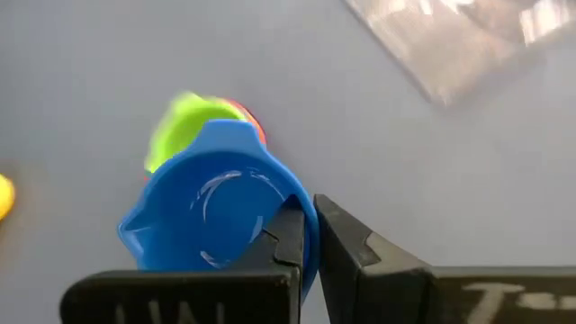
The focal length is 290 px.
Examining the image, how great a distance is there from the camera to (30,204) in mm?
262

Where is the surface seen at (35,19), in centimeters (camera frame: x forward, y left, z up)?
(34.4, 29.4, 17.0)

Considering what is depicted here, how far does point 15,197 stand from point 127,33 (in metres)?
0.194

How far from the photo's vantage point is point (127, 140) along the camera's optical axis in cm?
27.1

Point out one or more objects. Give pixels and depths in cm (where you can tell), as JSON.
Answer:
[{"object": "clear basket", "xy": [468, 40]}, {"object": "blue cup", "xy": [211, 211], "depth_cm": 12.3}]

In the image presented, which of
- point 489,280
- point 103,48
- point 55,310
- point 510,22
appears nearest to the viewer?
point 489,280

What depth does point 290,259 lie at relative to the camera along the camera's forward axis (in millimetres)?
62

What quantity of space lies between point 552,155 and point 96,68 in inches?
16.49

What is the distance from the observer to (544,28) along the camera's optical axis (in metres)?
0.254

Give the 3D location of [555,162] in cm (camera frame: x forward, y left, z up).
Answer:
(21.8, -20.3, 0.1)

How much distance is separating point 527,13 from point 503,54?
4.9 cm

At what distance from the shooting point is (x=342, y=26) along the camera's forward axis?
0.930ft

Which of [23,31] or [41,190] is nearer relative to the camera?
[41,190]

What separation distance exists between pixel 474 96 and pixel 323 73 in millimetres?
129

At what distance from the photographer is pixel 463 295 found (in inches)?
1.41

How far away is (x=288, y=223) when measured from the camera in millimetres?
80

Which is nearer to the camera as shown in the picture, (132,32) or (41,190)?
(41,190)

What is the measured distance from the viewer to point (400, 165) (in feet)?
0.762
